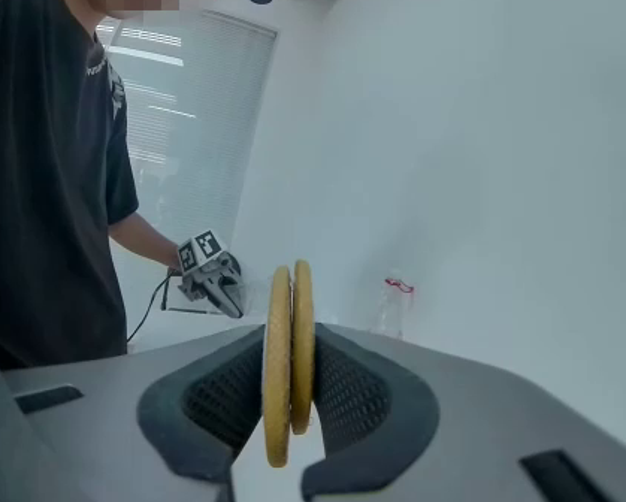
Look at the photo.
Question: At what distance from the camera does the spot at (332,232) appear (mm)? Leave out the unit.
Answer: 826

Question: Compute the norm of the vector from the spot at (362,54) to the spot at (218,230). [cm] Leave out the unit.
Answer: 128.8

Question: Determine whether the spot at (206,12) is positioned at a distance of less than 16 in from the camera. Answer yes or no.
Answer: No

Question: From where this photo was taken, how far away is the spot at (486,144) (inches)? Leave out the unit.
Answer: 14.2

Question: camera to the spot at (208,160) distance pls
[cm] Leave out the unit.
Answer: 126.2

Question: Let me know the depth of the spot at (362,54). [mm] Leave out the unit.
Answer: 730

